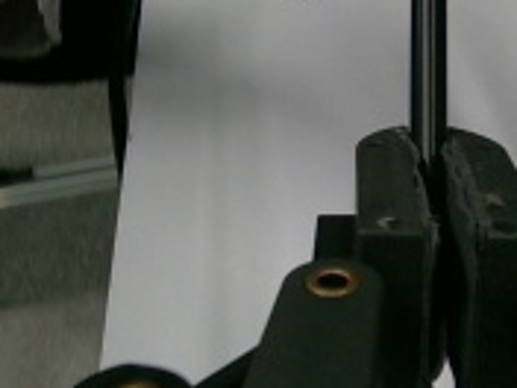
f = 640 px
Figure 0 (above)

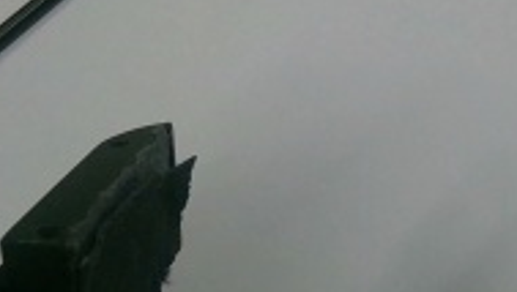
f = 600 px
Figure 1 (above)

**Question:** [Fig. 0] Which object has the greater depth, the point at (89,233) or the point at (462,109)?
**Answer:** the point at (89,233)

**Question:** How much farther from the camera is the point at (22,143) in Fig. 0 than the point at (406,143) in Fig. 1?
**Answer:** 1.233 meters

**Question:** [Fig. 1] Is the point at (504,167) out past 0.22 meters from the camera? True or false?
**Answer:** false

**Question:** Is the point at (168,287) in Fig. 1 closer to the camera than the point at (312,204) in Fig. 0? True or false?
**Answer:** true

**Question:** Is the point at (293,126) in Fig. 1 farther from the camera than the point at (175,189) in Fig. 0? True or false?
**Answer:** false

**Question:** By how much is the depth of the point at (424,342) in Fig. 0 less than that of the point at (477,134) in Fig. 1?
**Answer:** 0.098 meters

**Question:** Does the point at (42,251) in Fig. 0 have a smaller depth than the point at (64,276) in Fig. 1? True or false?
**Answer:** false

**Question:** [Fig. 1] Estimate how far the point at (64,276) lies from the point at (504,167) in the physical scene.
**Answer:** ~0.138 meters

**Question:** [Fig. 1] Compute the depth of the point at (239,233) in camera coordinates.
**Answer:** ~0.164 meters

